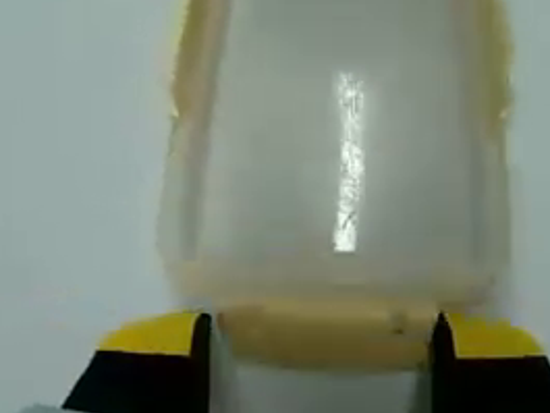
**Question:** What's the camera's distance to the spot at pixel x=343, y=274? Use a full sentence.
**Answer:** The z-distance from the camera to the spot at pixel x=343, y=274 is 0.137 m.

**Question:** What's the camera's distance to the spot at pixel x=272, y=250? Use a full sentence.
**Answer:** The z-distance from the camera to the spot at pixel x=272, y=250 is 0.142 m.

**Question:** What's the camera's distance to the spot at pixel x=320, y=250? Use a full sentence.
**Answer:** The z-distance from the camera to the spot at pixel x=320, y=250 is 0.139 m.

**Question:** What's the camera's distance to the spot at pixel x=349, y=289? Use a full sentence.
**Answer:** The z-distance from the camera to the spot at pixel x=349, y=289 is 0.132 m.

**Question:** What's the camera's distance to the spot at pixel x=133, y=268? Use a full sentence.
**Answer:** The z-distance from the camera to the spot at pixel x=133, y=268 is 0.151 m.

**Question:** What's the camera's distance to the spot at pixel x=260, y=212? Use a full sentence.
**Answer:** The z-distance from the camera to the spot at pixel x=260, y=212 is 0.145 m.

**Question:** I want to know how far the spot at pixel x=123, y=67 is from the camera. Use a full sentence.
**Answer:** The camera sees the spot at pixel x=123, y=67 at a depth of 0.167 m.

